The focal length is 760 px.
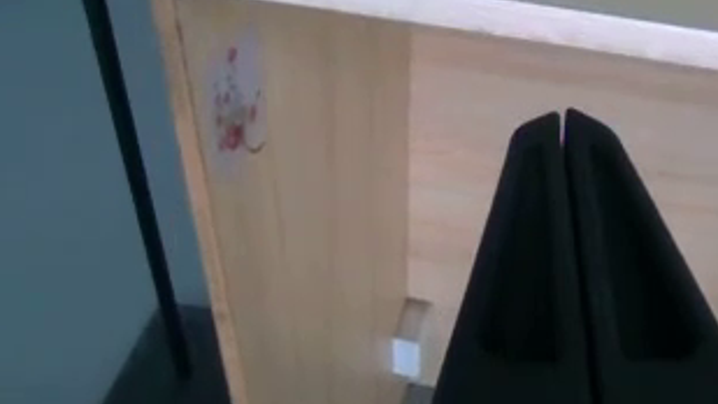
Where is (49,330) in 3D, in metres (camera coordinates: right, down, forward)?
(-0.474, 0.201, 1.320)

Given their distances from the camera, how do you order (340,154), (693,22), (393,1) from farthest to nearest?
(340,154) > (393,1) > (693,22)

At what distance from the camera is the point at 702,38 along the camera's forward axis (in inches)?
11.73

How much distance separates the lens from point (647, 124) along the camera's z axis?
0.842m

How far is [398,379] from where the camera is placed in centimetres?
119.8

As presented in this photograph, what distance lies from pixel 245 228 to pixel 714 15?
1.028 feet

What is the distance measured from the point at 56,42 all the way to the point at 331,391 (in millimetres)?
1319

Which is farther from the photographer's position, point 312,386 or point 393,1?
point 312,386

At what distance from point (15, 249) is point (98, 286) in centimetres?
18.7

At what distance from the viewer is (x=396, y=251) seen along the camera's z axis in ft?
3.270

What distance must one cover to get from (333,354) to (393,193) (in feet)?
0.714

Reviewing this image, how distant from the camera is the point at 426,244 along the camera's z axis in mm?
1065

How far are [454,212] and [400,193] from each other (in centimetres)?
9.2

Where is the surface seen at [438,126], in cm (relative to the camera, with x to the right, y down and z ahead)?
(10.0, -9.3, 93.4)

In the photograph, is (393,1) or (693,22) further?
(393,1)

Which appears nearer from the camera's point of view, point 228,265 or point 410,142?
point 228,265

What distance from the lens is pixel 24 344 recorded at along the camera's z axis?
1.306 metres

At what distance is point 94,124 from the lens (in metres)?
1.646

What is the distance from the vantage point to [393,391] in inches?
46.12

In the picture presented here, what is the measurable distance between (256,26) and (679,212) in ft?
2.116

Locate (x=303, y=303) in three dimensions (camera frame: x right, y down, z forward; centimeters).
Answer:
(-4.2, 8.3, 65.2)

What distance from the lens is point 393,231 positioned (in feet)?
3.141

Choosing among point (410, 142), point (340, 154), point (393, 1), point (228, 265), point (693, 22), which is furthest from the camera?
point (410, 142)
